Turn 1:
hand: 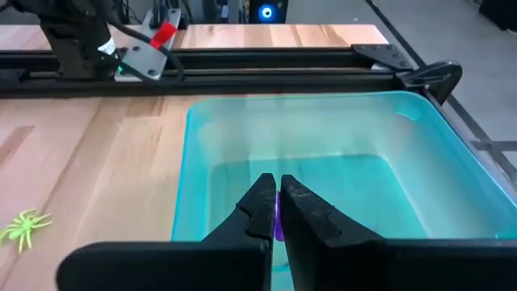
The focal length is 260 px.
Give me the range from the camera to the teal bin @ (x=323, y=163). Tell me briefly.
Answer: Looks like 24.2 centimeters.
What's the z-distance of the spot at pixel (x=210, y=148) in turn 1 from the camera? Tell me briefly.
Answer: Roughly 21.9 centimeters.
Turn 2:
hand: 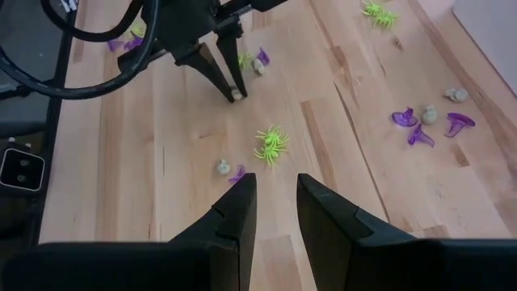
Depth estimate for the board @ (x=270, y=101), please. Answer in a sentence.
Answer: The board @ (x=270, y=101) sits about 30.3 centimeters away.
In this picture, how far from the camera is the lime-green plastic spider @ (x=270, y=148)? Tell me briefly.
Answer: Close to 27.5 centimeters.
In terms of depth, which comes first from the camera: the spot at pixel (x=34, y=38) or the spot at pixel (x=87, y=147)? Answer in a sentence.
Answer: The nearer one is the spot at pixel (x=87, y=147).
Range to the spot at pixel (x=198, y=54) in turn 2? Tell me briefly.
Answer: Looks like 26.0 centimeters.
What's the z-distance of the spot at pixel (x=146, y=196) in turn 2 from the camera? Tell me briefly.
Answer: Around 28.5 centimeters.
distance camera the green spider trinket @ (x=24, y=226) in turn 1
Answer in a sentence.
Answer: That's 19.4 centimeters.
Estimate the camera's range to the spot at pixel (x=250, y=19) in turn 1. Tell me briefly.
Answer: Roughly 160.6 centimeters from the viewpoint.
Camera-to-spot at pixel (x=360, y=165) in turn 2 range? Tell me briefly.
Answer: About 25.5 centimeters from the camera.
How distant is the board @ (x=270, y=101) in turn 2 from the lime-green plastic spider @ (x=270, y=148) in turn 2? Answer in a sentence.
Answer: That's roughly 6.1 centimeters.
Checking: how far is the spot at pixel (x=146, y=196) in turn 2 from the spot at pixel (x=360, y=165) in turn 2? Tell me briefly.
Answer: roughly 22.6 centimeters
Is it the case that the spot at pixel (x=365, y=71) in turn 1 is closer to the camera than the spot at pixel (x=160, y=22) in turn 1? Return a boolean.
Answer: true
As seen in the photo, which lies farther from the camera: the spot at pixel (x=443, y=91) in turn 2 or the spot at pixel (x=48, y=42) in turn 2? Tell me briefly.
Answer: Farther: the spot at pixel (x=48, y=42) in turn 2
